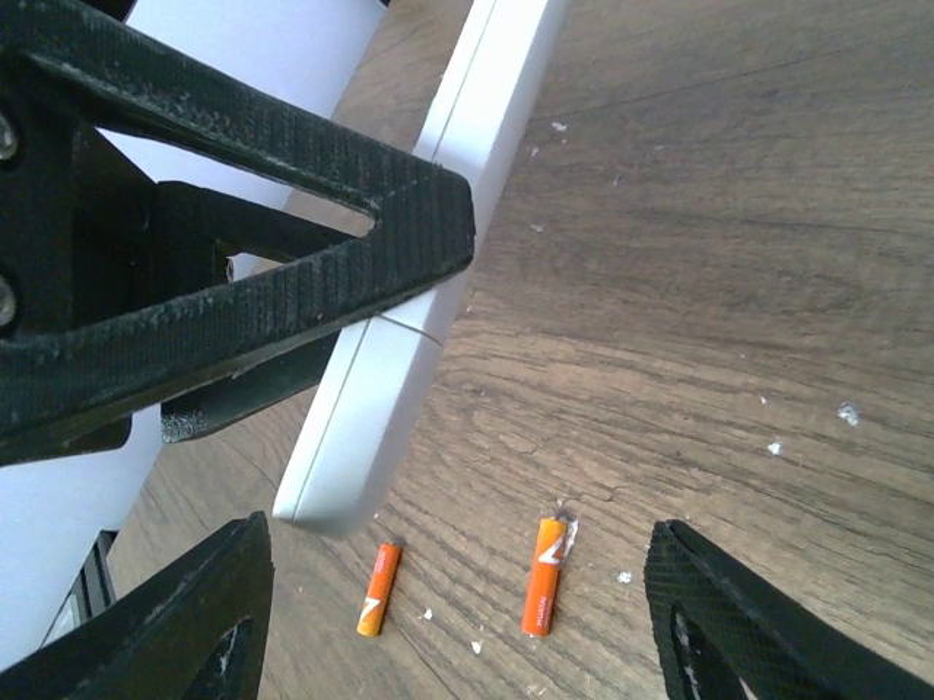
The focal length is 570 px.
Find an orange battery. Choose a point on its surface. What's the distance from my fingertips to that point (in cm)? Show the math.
Where the fingertips would meet: at (473, 555), depth ≈ 9.5 cm
Orange battery: at (387, 560), depth ≈ 28.1 cm
Forward = object depth - fingertip depth = 28.1 - 9.5 = 18.6 cm
Right of the fingertips ≈ -4.0 cm
Down from the fingertips ≈ 7.0 cm
Straight-line distance = √(forward² + right² + down²) = √(18.6² + (-4.0)² + 7.0²) = 20.3 cm
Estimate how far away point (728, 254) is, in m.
0.225
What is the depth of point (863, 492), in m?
0.165
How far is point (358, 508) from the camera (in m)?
0.090
